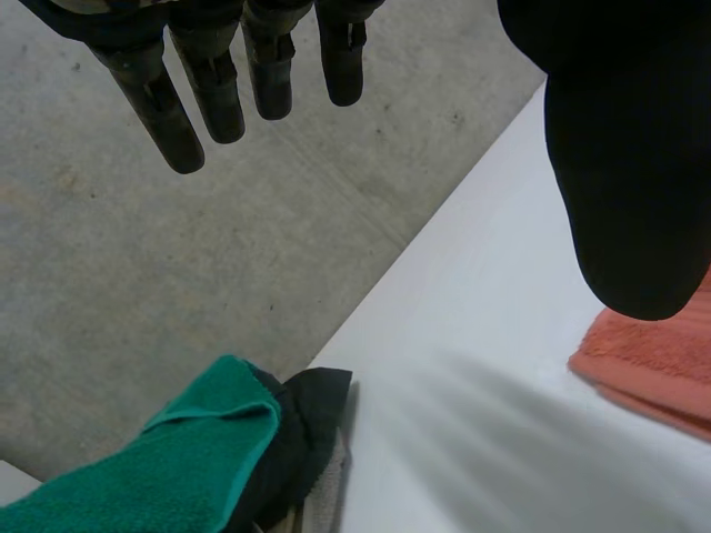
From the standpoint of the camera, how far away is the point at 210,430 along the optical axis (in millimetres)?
313

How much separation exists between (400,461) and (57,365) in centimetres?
48.4

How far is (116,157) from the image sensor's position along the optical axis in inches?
22.34

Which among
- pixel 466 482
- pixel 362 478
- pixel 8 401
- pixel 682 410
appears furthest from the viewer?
pixel 8 401

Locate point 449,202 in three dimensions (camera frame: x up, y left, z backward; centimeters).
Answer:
(10.6, -14.4, -68.0)

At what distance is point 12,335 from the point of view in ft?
1.79

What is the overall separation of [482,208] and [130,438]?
1.859ft

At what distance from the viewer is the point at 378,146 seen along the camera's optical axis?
67.1 centimetres

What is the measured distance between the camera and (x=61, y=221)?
0.55m

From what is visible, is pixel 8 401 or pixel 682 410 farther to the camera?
pixel 8 401

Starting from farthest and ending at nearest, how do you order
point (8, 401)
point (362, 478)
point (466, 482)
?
point (8, 401) > point (362, 478) > point (466, 482)

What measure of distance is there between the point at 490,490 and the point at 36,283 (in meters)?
0.58

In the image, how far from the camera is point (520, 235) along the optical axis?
43.0 cm

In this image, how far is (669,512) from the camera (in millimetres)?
184

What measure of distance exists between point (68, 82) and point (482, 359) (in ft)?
1.94

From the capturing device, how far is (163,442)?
30.5 cm

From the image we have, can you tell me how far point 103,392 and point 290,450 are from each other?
0.38 metres

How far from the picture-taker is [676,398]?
0.21 m

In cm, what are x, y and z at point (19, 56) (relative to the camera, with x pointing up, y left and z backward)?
(26.2, 41.2, -53.0)

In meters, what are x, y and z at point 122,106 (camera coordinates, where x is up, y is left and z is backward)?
(0.215, 0.306, -0.565)

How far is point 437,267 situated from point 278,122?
0.31 m

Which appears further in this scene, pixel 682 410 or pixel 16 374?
pixel 16 374

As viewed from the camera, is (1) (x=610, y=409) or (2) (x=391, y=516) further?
(2) (x=391, y=516)
